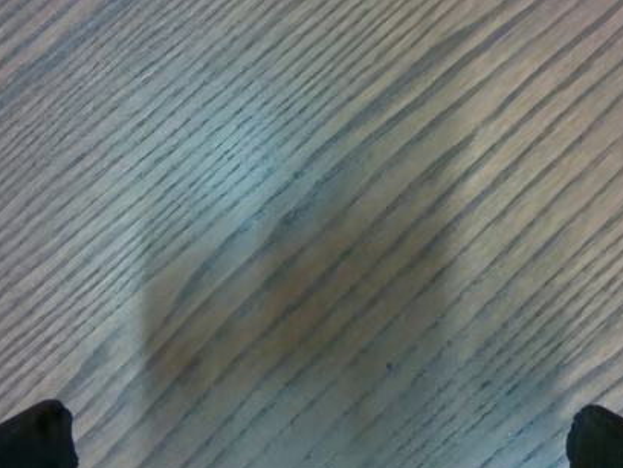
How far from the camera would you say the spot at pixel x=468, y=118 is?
172 mm
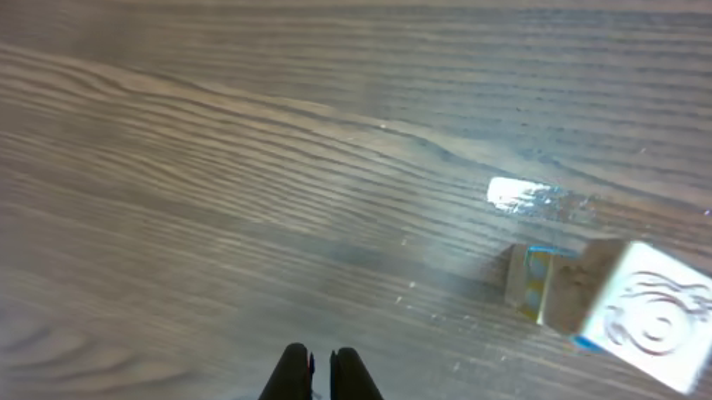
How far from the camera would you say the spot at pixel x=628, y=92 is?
247 mm
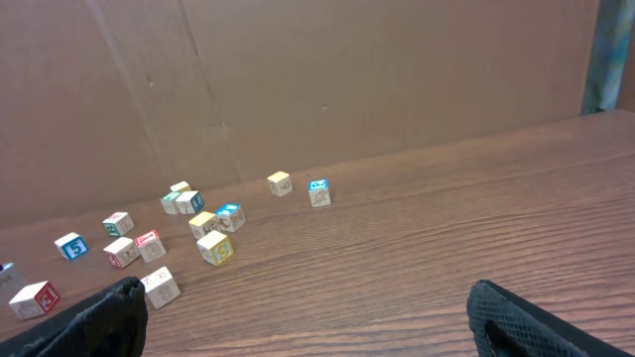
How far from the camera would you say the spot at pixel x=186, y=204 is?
554 mm
